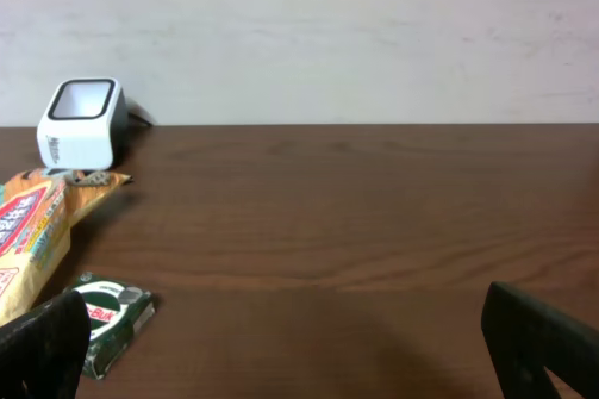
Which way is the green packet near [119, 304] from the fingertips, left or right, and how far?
Left by 11.5 centimeters.
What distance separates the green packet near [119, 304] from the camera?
27.6 centimeters.
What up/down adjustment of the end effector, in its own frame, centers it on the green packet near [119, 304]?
Down by 12.2 centimeters.
